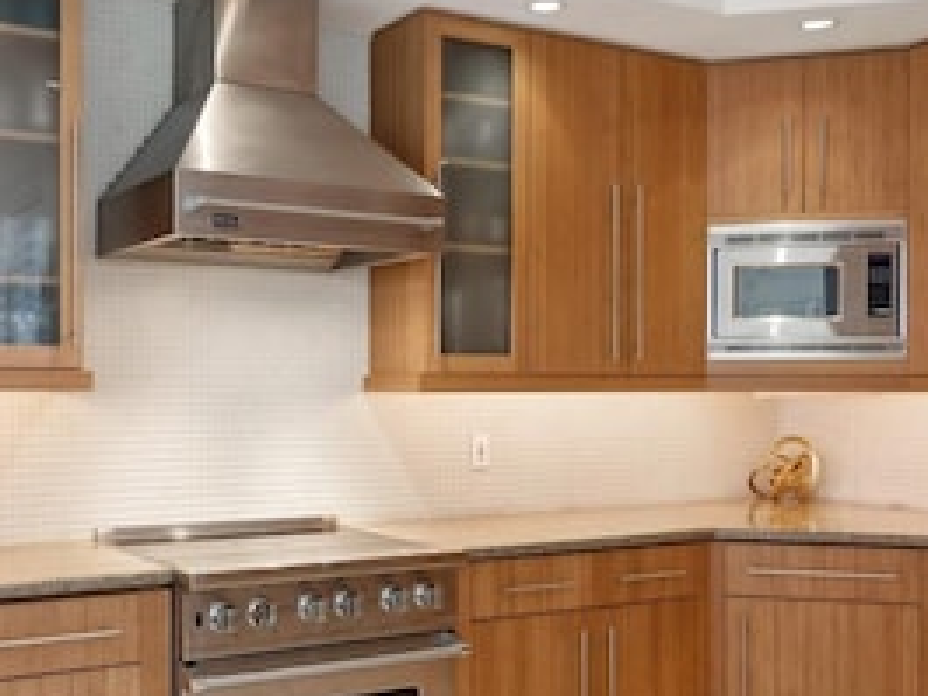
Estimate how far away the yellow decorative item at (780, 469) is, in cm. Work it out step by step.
Edges: (750, 472), (821, 471)
Physical size ≈ 25.8 cm
Size in the image = sqrt((821 - 750)^2 + (472 - 471)^2) = 71 px
Focal length ≈ 1210 px
Distance from the camera = focal length * physical size / size in the image = 1210 * 25.8 / 71 = 439.7 cm
